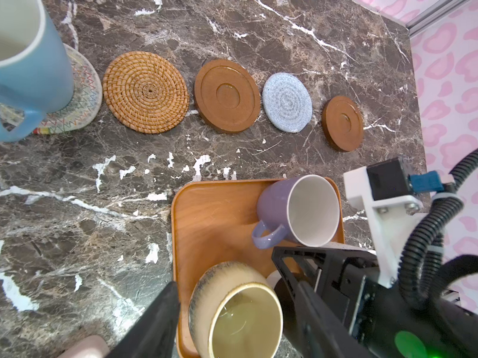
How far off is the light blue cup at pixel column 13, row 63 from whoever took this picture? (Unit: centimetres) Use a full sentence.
The light blue cup at pixel column 13, row 63 is at a depth of 13.8 centimetres.
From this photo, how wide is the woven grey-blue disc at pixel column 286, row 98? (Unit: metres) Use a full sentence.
The woven grey-blue disc at pixel column 286, row 98 is roughly 0.104 metres across.
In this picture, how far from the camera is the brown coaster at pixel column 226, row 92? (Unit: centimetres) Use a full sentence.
The distance from the camera to the brown coaster at pixel column 226, row 92 is 31.6 centimetres.
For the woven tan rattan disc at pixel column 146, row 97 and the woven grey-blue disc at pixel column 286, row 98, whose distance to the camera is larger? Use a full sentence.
From the camera's viewpoint, the farther of the woven tan rattan disc at pixel column 146, row 97 and the woven grey-blue disc at pixel column 286, row 98 is the woven grey-blue disc.
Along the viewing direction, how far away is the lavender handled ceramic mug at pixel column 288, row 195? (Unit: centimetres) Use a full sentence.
The lavender handled ceramic mug at pixel column 288, row 195 appears at a camera distance of 24.4 centimetres.
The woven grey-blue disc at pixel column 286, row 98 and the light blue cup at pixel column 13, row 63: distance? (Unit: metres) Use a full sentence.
A string stretched from the woven grey-blue disc at pixel column 286, row 98 to the light blue cup at pixel column 13, row 63 would measure 0.338 metres.
